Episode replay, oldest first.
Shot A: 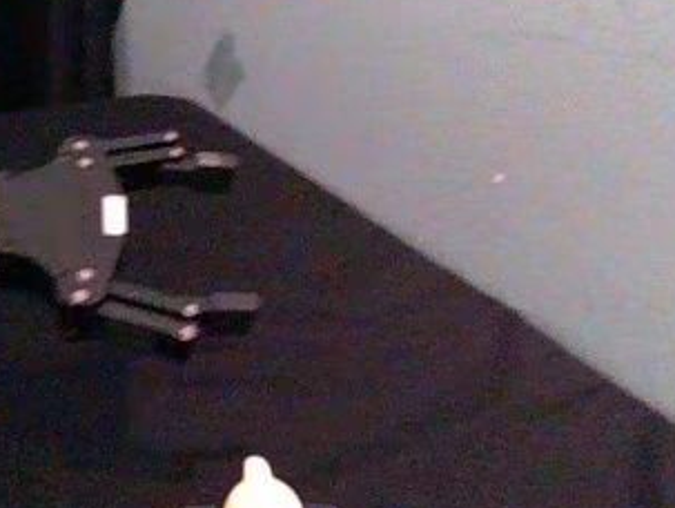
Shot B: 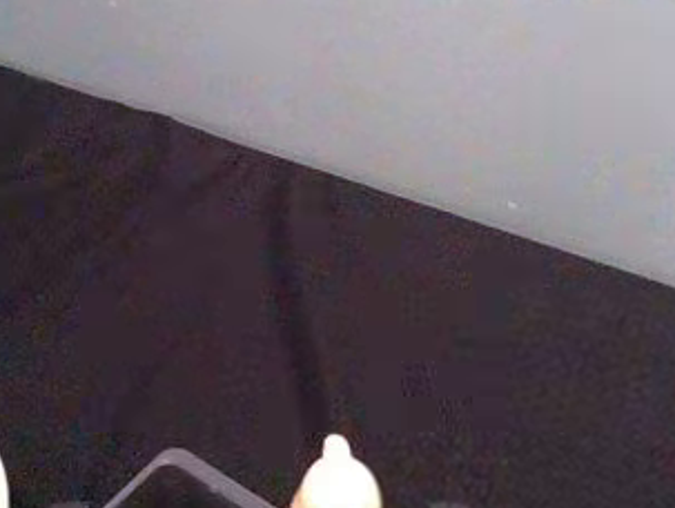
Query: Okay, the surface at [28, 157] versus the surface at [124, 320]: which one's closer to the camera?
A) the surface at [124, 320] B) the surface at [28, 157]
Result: A
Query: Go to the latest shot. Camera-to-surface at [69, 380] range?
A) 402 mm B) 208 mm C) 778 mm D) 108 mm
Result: A
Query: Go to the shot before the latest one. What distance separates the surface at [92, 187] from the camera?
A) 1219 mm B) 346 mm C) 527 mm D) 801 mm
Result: B
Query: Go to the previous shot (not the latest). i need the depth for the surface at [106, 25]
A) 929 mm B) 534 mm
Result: A
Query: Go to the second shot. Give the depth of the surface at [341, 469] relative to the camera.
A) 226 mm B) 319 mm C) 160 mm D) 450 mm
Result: C
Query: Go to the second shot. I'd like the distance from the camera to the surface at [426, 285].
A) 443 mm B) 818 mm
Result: A
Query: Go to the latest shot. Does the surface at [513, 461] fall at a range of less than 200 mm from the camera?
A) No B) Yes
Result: A
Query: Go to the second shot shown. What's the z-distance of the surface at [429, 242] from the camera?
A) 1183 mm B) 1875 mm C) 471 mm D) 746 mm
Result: C
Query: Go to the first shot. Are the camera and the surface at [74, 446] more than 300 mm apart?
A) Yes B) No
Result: A
